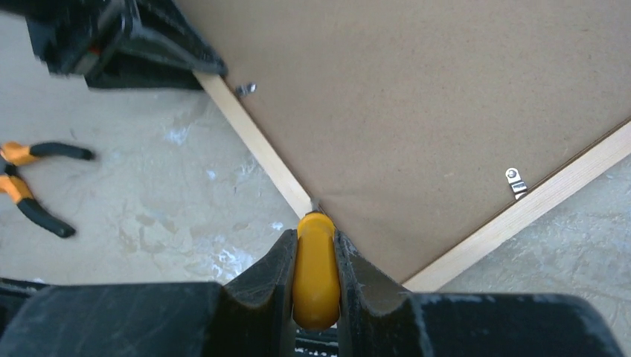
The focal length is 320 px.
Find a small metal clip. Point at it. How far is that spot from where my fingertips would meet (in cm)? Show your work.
Where the fingertips would meet: pixel (317, 240), depth ≈ 14.8 cm
Small metal clip: pixel (518, 185), depth ≈ 20.5 cm
Ahead = object depth - fingertip depth = 20.5 - 14.8 = 5.7 cm
Right of the fingertips ≈ 12.8 cm
Down from the fingertips ≈ -2.5 cm
Distance = √(ahead² + right² + down²) = √(5.7² + 12.8² + (-2.5)²) = 14.2 cm
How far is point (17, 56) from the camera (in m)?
0.315
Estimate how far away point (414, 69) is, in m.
0.222
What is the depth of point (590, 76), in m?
0.198
